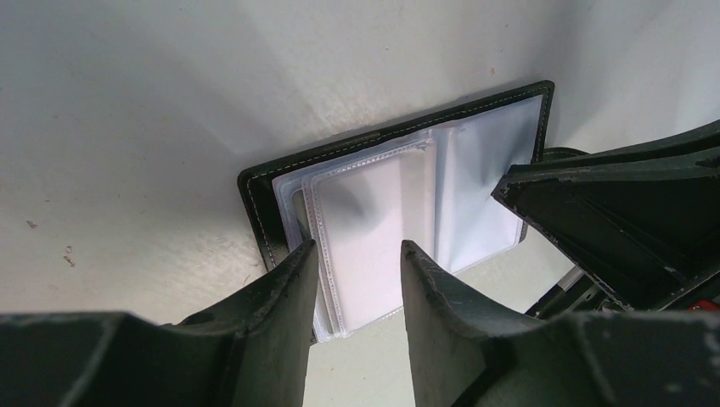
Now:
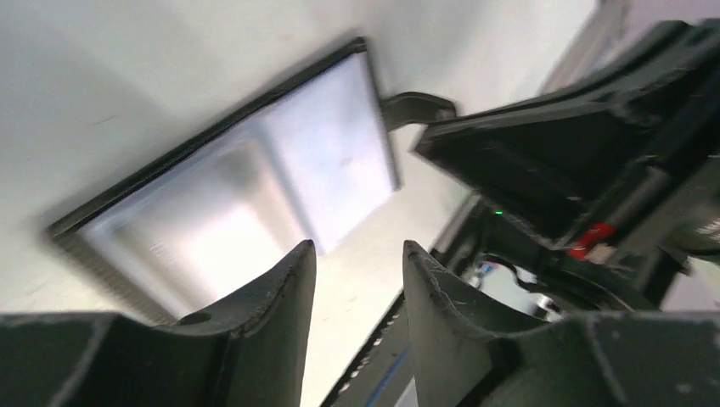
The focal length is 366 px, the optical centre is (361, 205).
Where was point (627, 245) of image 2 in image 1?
out of view
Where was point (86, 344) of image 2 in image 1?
on the gripper
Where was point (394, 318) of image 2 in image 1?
hidden
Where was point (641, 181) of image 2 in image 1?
out of view
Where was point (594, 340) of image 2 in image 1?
on the gripper
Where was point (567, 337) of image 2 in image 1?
on the gripper
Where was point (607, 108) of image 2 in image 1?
moved
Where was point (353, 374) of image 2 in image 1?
hidden
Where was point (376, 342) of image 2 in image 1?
hidden
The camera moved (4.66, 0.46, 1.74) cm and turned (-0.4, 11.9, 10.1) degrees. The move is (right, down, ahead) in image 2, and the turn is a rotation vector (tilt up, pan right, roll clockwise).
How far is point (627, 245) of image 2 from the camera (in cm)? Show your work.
Same point in image 1: out of view, so can't triangulate
Depth ≈ 14.8 cm
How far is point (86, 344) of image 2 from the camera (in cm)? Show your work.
Same point in image 1: it moves with the camera, so can't triangulate
Depth ≈ 3.2 cm
